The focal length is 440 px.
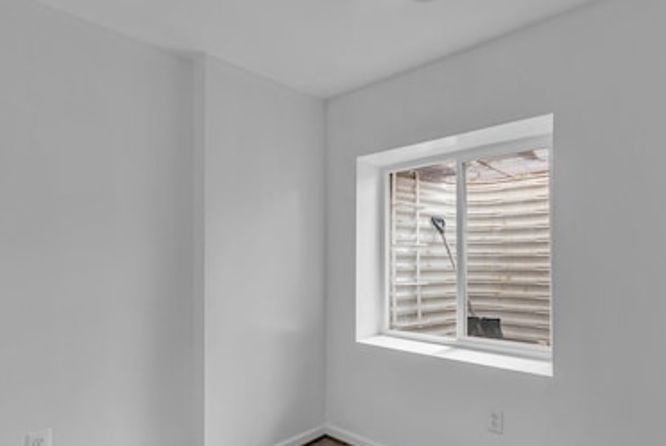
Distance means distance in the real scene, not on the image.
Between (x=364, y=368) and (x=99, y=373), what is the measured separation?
1500mm

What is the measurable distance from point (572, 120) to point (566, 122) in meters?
0.02

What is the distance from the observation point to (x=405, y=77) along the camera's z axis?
274 cm

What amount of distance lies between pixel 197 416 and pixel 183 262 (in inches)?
34.2

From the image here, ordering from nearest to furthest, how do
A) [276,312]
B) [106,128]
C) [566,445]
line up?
[566,445] → [106,128] → [276,312]

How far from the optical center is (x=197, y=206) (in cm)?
259

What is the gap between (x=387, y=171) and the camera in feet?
10.5

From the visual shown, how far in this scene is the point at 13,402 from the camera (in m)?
1.97

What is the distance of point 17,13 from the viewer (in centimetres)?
212

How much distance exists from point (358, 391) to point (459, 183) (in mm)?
1525

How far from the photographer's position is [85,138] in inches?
89.9

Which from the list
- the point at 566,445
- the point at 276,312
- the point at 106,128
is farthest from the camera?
the point at 276,312

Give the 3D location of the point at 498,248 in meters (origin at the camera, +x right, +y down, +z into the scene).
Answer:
(1.02, 0.16, 2.56)

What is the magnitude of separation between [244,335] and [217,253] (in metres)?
0.52

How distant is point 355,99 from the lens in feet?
10.0

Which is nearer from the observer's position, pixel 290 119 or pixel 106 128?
pixel 106 128

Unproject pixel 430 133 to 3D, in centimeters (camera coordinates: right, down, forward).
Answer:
(59, -52, 258)

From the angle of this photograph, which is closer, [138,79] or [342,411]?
[138,79]

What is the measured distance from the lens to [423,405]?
8.07 feet

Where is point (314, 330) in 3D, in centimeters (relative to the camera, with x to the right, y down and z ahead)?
(-11, 77, 306)

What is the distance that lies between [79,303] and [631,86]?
268 centimetres

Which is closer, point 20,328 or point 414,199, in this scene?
point 20,328

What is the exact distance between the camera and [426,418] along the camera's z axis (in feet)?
7.98
